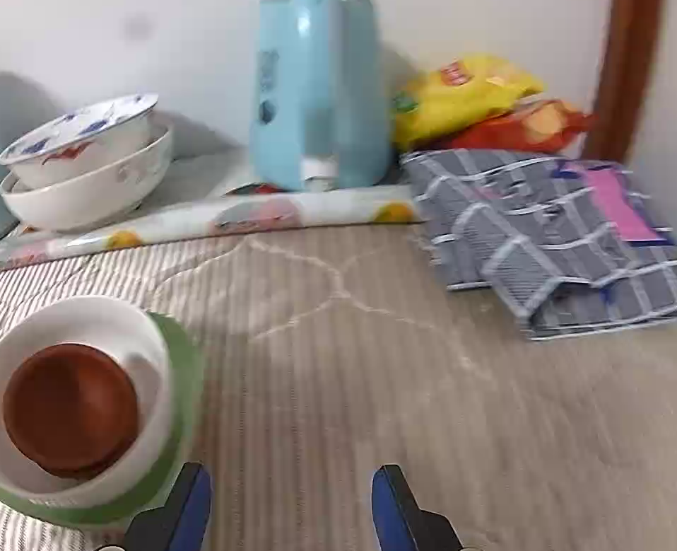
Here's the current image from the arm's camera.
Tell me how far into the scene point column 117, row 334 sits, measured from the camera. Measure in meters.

0.215 m

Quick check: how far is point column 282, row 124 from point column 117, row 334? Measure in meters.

0.250 m

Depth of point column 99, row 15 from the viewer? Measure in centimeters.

38.8 cm

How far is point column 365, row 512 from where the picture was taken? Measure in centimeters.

21.0 cm

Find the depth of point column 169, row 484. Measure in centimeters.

18.5 cm

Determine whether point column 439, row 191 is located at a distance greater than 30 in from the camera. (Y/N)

N

